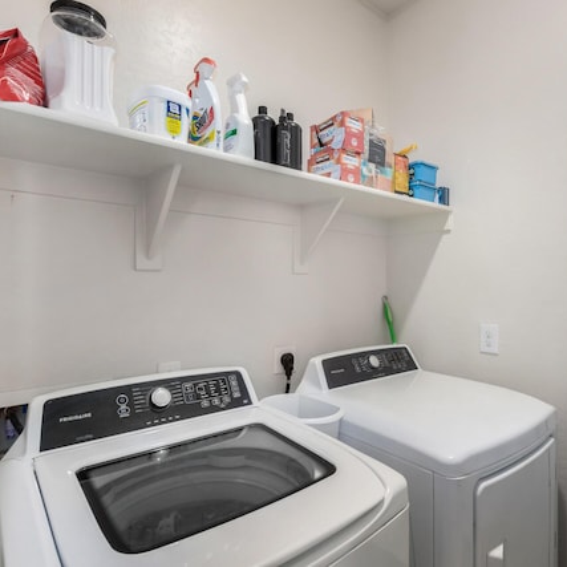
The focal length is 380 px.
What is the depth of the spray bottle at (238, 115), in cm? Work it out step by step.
Edges: (239, 72), (239, 156)
Physical size ≈ 26.5 cm
Size in pixels = 156 - 72 = 84 px
Distance = focal length × physical size / size in pixels = 380 × 26.5 / 84 = 119.9 cm
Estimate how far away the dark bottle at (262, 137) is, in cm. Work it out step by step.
Edges: (263, 105), (266, 162)
Physical size ≈ 18.4 cm
Size in pixels = √((266 - 263)² + (162 - 105)²) = 57 px
Distance = focal length × physical size / size in pixels = 380 × 18.4 / 57 = 122.7 cm
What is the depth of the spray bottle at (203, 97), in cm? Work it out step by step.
Edges: (205, 57), (206, 148)
Physical size ≈ 27.3 cm
Size in pixels = √((206 - 205)² + (148 - 57)²) = 91 px
Distance = focal length × physical size / size in pixels = 380 × 27.3 / 91 = 114.0 cm
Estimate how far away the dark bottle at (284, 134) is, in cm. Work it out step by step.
Edges: (284, 108), (282, 166)
Physical size ≈ 18.6 cm
Size in pixels = √((284 - 282)² + (166 - 108)²) = 58 px
Distance = focal length × physical size / size in pixels = 380 × 18.6 / 58 = 121.9 cm
